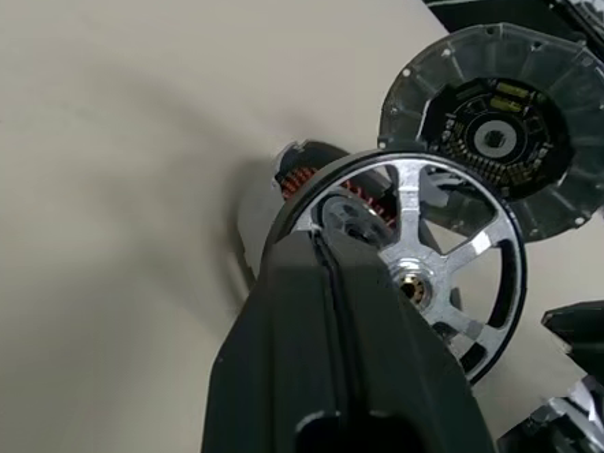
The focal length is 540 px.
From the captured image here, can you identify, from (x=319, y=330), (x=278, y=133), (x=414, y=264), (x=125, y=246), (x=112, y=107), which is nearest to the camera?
(x=319, y=330)

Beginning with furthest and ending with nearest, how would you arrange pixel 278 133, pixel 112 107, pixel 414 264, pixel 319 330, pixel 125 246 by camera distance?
pixel 278 133 → pixel 112 107 → pixel 125 246 → pixel 414 264 → pixel 319 330

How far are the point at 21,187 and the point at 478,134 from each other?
0.529 feet

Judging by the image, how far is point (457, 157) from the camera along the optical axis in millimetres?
214

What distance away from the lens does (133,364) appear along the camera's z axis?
0.14 meters

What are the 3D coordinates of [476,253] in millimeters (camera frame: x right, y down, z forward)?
(46, 7, 146)

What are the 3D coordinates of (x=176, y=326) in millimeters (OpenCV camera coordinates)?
(-37, 30, 159)

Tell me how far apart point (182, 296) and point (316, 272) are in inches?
3.95

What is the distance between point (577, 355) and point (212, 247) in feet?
0.46

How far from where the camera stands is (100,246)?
0.16 m

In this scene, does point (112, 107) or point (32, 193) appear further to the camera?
point (112, 107)

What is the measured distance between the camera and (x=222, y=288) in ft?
0.59

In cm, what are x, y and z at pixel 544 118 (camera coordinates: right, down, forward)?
(8.6, -3.9, 19.4)

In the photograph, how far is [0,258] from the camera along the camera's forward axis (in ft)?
0.44

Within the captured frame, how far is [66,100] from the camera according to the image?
0.18m

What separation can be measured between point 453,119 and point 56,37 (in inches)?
6.15

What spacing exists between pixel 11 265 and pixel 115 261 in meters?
0.03

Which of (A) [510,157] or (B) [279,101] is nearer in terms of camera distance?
(A) [510,157]

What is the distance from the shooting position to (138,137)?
0.20 metres

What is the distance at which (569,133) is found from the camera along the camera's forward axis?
192 mm

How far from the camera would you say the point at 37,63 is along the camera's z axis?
184 mm
